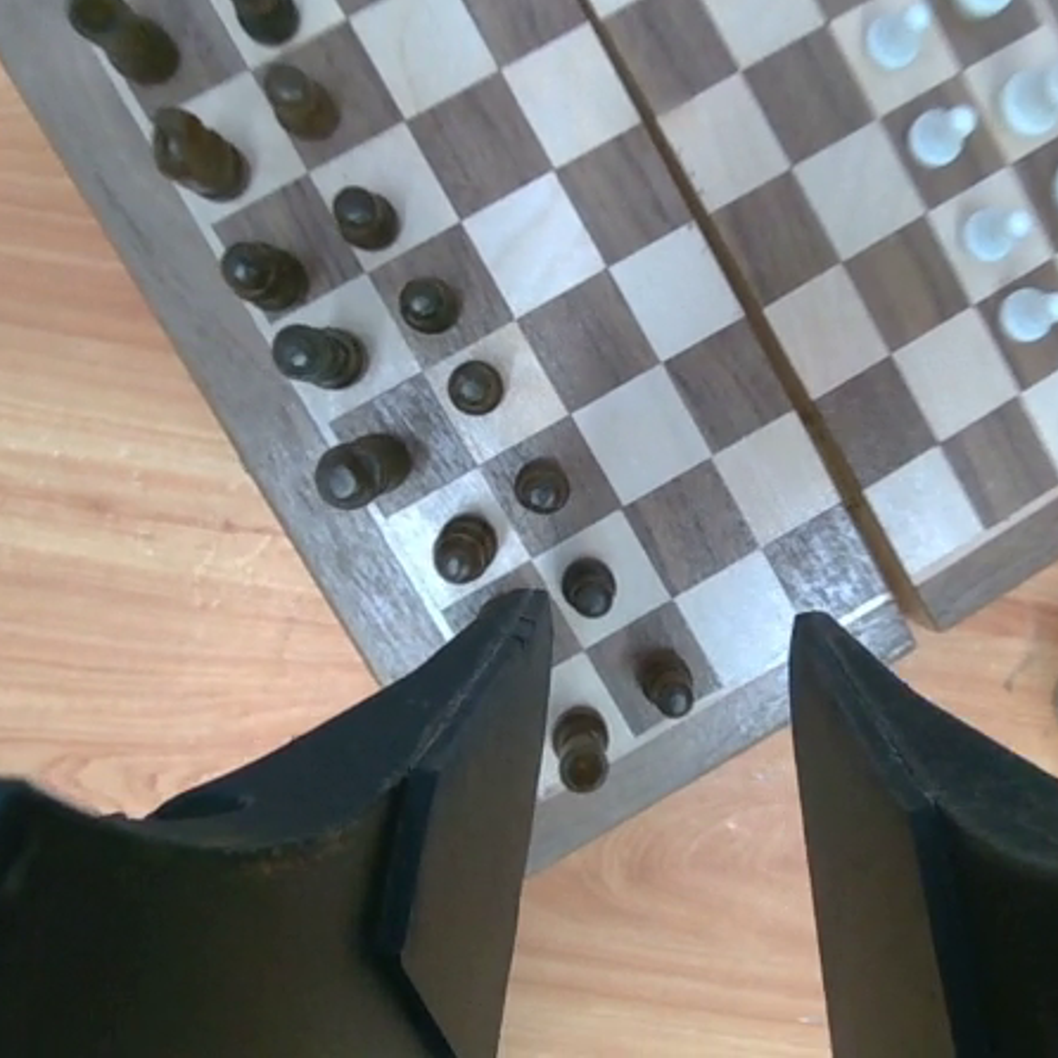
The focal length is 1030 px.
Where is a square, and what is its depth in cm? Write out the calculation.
Position in the image: (530, 233)
Edges: (508, 194), (561, 293)
Size in pixels = sqrt((561 - 508)^2 + (293 - 194)^2) = 112 px
True size ≈ 3.1 cm
Distance = focal length * true size / size in pixels = 1030 * 3.1 / 112 = 28.5 cm
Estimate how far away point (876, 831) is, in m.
0.085
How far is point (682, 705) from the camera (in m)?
0.298
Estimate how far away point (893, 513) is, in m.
0.307
